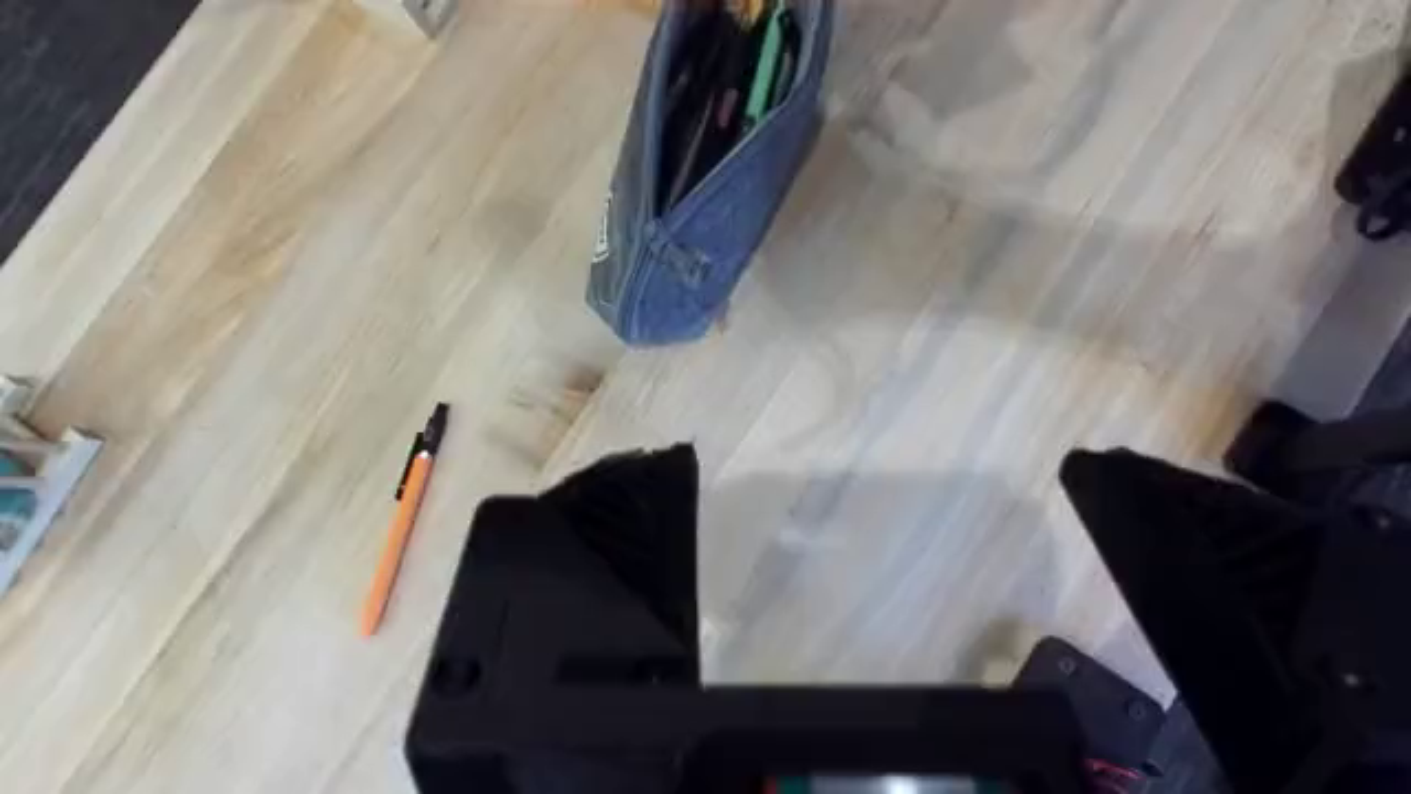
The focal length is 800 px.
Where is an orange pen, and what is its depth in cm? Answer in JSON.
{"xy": [428, 440], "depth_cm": 49.0}
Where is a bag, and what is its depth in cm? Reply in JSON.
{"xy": [673, 252], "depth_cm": 41.3}
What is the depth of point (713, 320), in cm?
48.4
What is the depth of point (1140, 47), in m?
0.479
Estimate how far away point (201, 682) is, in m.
0.490
